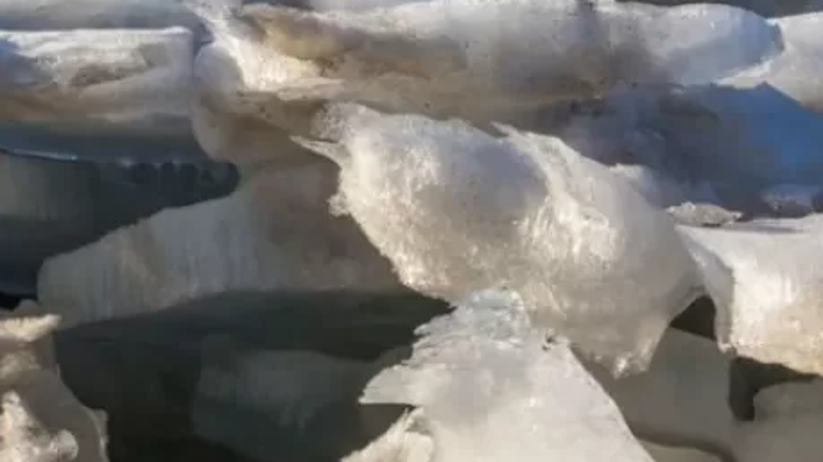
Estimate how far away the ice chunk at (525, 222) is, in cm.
155.6
